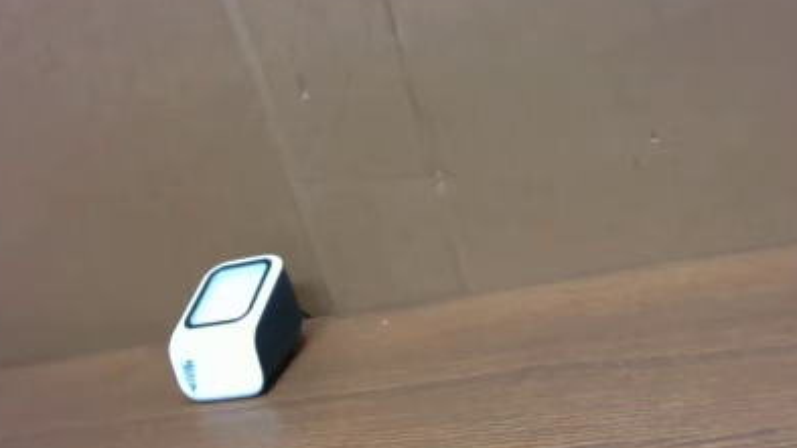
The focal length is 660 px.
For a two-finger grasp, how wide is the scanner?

~0.129 m

